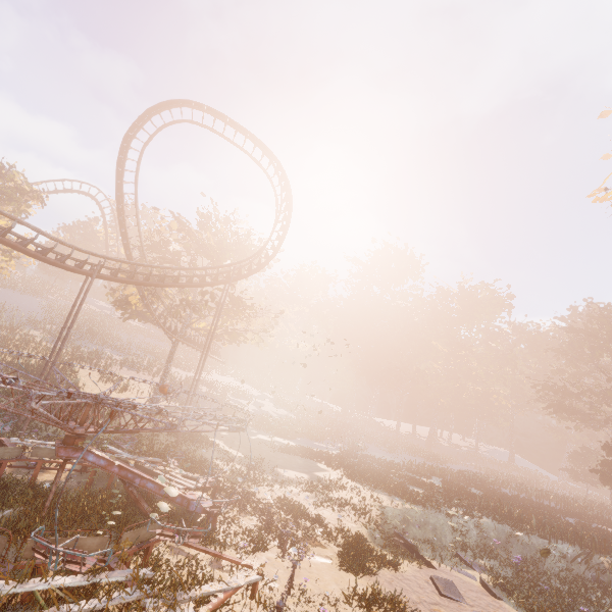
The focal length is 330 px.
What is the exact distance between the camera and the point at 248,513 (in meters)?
13.5

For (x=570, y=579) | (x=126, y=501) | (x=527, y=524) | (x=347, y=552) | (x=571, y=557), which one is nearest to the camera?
(x=126, y=501)

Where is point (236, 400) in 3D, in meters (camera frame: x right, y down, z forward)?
(-9.56, 12.93, 44.65)

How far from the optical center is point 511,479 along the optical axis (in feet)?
167

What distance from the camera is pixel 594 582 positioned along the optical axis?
16525 mm

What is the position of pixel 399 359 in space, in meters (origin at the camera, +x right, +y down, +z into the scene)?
(17.24, 9.94, 60.60)

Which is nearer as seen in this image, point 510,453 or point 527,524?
point 527,524

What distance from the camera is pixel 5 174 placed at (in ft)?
103

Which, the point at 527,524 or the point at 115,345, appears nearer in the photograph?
the point at 527,524

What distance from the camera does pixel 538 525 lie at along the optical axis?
2076 centimetres

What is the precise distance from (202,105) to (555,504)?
50970 mm

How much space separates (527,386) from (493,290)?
20.2m

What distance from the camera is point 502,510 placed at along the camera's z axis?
23.1m

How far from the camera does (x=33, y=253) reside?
16222mm

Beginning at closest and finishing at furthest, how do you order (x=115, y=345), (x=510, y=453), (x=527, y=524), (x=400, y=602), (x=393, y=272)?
1. (x=400, y=602)
2. (x=527, y=524)
3. (x=115, y=345)
4. (x=393, y=272)
5. (x=510, y=453)

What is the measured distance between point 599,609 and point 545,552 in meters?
5.50

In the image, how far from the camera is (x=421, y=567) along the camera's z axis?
44.0 feet

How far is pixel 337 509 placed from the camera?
16072mm

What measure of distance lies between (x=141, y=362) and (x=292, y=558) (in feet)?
136

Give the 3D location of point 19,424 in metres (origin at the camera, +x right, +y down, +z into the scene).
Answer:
(-14.77, 6.14, 16.76)

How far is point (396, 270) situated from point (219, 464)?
60980 mm

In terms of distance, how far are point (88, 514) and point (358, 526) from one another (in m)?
11.0

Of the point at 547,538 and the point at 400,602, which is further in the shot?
the point at 547,538
